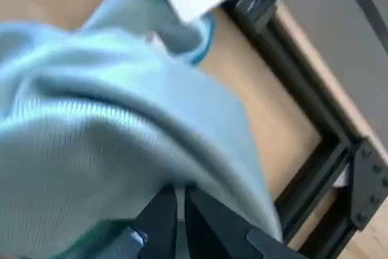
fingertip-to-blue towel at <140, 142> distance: 28 millimetres
